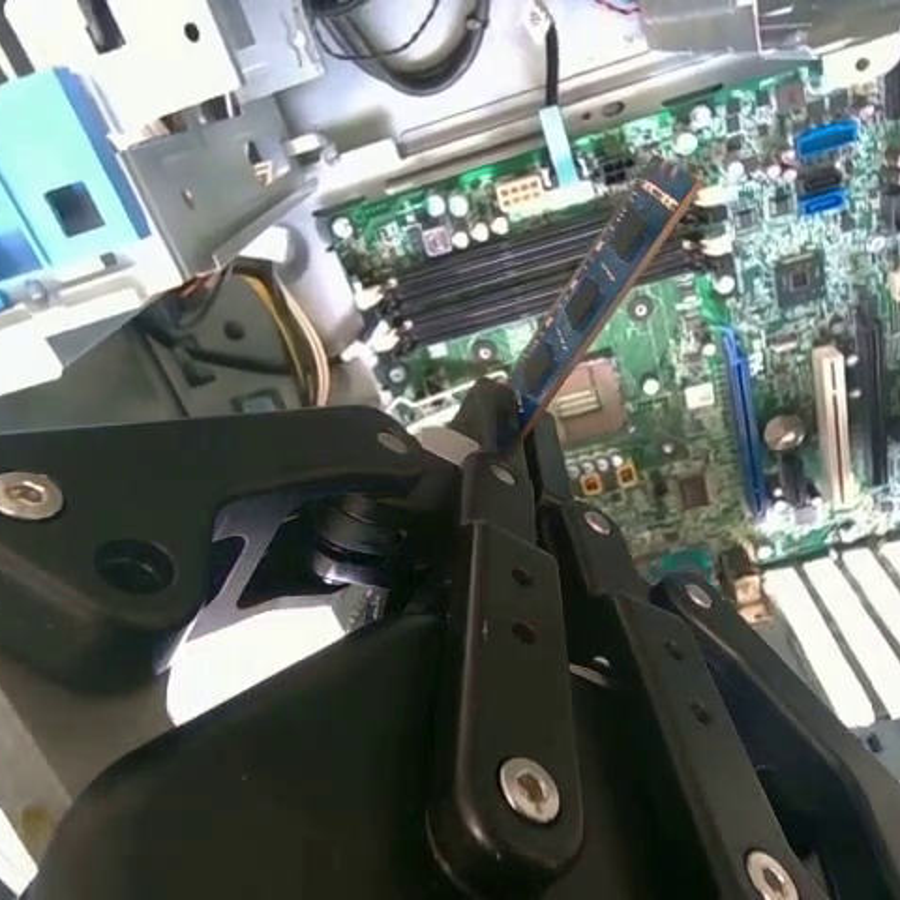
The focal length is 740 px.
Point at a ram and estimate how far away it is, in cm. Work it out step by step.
Position in the image: (604, 280)
Edge pixels: (518, 395), (679, 169)
Size in pixels = √((679 - 518)² + (395 - 169)²) = 277 px
True size ≈ 5.1 cm
Distance from the camera = focal length · true size / size in pixels = 740 · 5.1 / 277 = 13.6 cm
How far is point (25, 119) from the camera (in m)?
0.162
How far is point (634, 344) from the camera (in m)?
0.348
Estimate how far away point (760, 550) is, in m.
0.404
